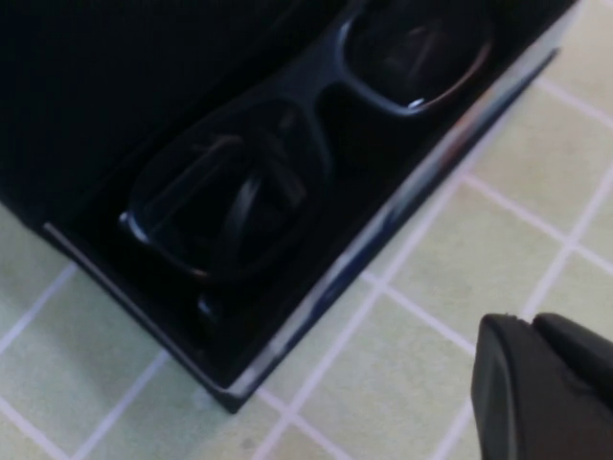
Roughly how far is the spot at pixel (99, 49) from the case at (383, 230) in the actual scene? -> approx. 8.9 centimetres
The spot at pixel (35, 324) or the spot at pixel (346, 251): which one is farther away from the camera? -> the spot at pixel (35, 324)
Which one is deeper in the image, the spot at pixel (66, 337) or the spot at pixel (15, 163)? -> the spot at pixel (66, 337)
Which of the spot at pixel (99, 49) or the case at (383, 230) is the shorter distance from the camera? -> the spot at pixel (99, 49)
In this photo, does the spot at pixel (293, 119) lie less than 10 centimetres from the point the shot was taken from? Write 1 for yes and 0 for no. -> 0
